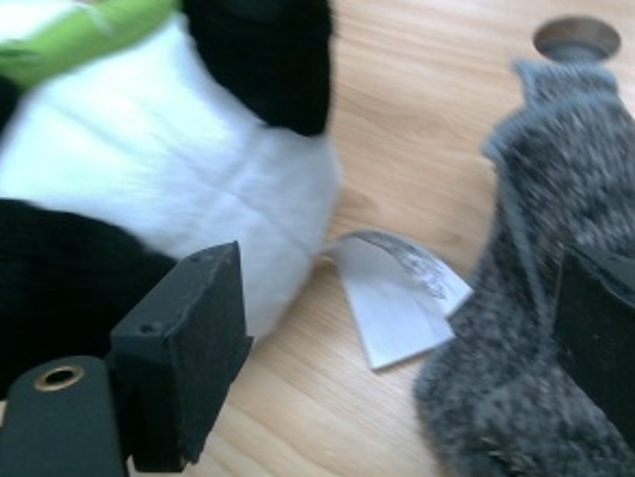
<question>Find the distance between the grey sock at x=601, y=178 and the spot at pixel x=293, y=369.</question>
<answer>Straight line: 13.8 cm.</answer>
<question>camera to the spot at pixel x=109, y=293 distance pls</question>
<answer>Its depth is about 11.5 cm.</answer>
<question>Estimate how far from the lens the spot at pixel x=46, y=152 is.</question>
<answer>Estimated at 14.8 cm.</answer>
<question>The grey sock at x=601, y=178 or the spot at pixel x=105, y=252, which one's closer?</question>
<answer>The spot at pixel x=105, y=252 is nearer.</answer>
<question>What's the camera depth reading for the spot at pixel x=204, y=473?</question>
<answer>The depth is 18.2 cm.</answer>
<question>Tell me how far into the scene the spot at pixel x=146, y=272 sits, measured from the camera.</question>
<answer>Somewhere near 12.9 cm.</answer>
